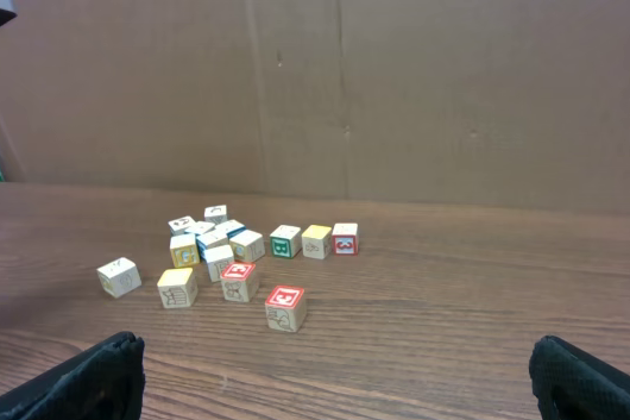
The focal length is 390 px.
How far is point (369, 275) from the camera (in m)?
0.45
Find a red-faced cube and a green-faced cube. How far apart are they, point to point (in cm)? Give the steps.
Red-faced cube: at (346, 230), depth: about 49.0 cm
Green-faced cube: at (285, 236), depth: about 48.6 cm
Difference in the image plane: about 7.6 cm
Depth difference = 49.0 - 48.6 = 0.4 cm
Distance = sqrt(difference in the image plane^2 + depth difference^2) = sqrt(7.6^2 + 0.4^2) = 7.6 cm
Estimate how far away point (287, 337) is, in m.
0.37
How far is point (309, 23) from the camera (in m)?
0.55
